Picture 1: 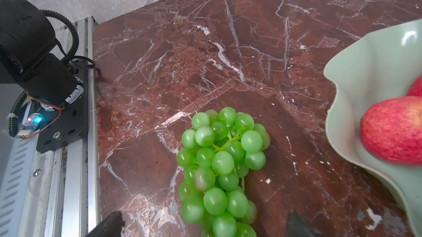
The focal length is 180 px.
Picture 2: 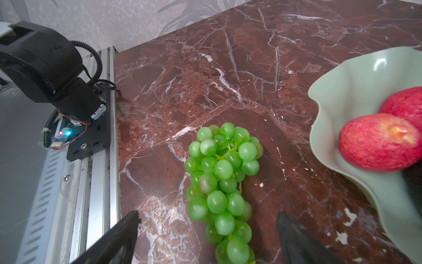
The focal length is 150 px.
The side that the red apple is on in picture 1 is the right.
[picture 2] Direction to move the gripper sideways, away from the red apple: left.
